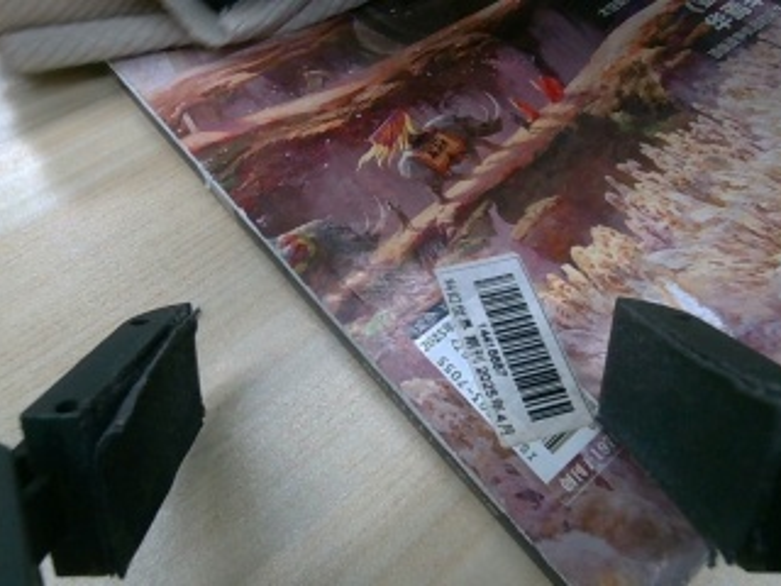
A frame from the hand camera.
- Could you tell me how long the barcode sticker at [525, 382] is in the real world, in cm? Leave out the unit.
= 3.9
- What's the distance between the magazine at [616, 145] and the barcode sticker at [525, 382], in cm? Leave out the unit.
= 7.2
